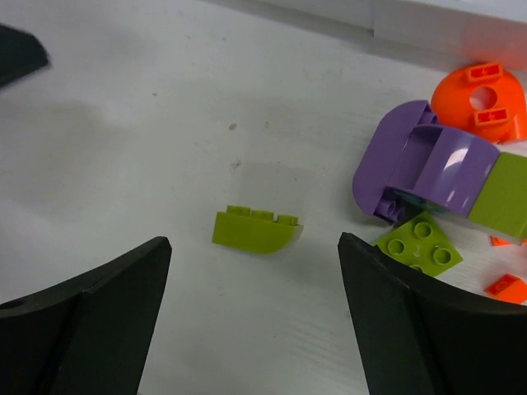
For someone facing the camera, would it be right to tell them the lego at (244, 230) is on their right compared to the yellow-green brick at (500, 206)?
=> yes
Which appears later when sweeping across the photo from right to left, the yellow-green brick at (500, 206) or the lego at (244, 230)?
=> the lego
